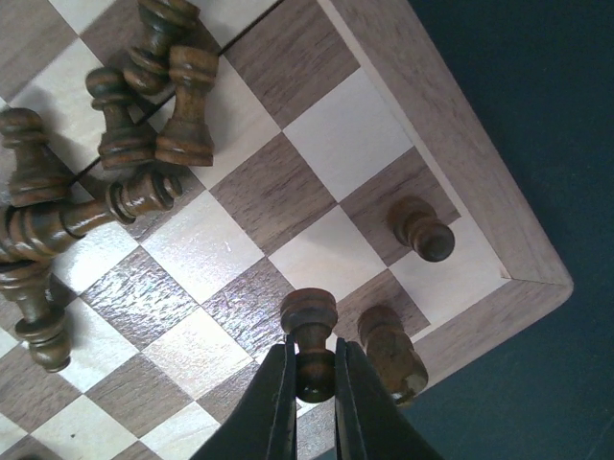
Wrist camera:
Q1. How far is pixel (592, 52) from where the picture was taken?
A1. Approximately 5.4 inches

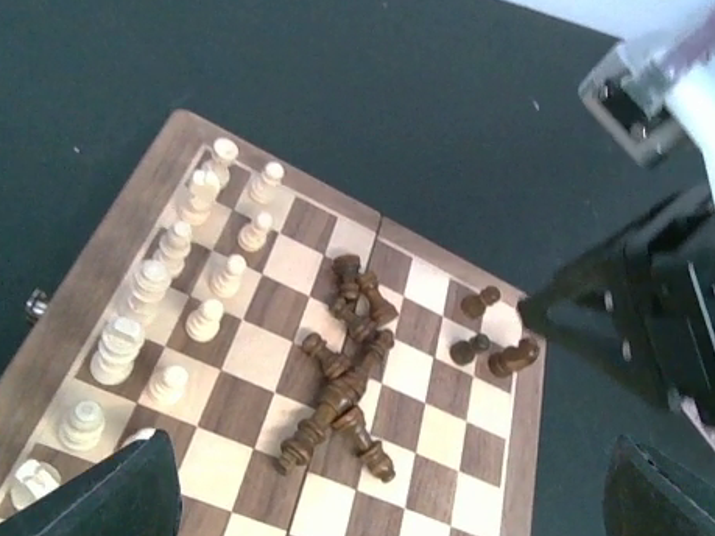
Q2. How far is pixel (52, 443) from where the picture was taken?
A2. Approximately 10.5 inches

